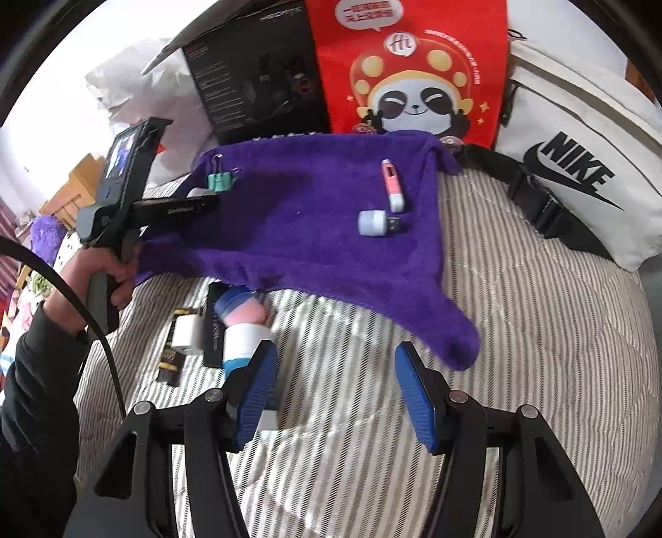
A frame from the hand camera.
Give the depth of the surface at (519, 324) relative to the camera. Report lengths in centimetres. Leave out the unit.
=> 17
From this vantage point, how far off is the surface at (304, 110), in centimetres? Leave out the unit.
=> 30
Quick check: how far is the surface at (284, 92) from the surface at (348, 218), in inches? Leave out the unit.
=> 9
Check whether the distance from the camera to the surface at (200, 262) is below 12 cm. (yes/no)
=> No.
